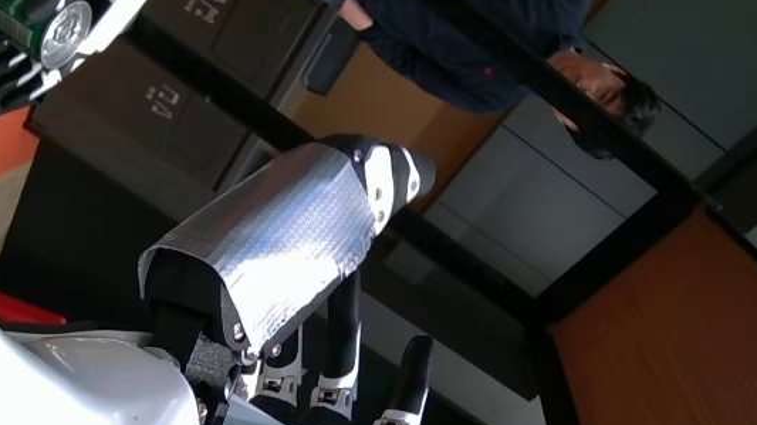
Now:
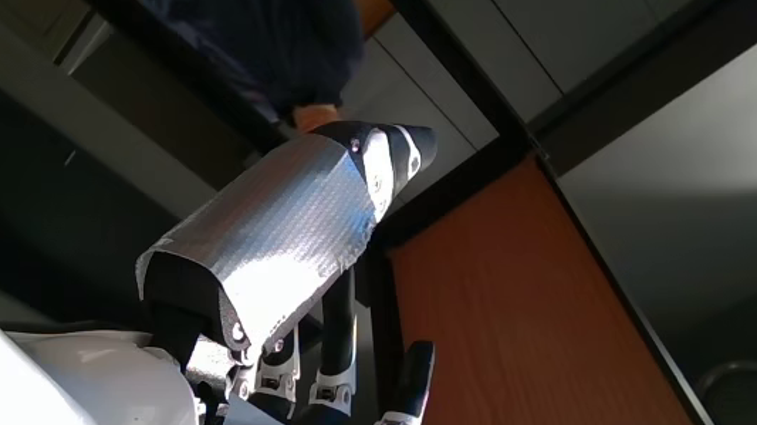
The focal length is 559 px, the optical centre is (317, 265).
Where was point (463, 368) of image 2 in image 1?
out of view
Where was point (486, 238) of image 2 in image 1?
[659, 301]
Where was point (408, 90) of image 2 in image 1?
[546, 170]
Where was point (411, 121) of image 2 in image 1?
[553, 200]
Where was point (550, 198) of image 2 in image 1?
[731, 249]
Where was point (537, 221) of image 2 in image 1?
[719, 275]
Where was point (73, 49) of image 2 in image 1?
[227, 175]
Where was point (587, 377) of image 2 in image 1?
out of view
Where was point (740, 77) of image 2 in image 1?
out of view
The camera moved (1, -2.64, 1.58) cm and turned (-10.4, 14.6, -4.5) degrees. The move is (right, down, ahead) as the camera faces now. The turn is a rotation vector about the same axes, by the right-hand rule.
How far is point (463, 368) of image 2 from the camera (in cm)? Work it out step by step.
In image 1: out of view, so can't triangulate
Depth by eye ≈ 66.5 cm
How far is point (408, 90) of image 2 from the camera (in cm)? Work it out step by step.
In image 1: (546, 170)
Lens distortion: small
Without the rotation = (546, 170) rotated by (10.4, -14.6, 4.5) degrees = (409, 84)
Shift in y = 84 - 90 = -6 px, too small to triangulate
Depth by eye ≈ 217.4 cm
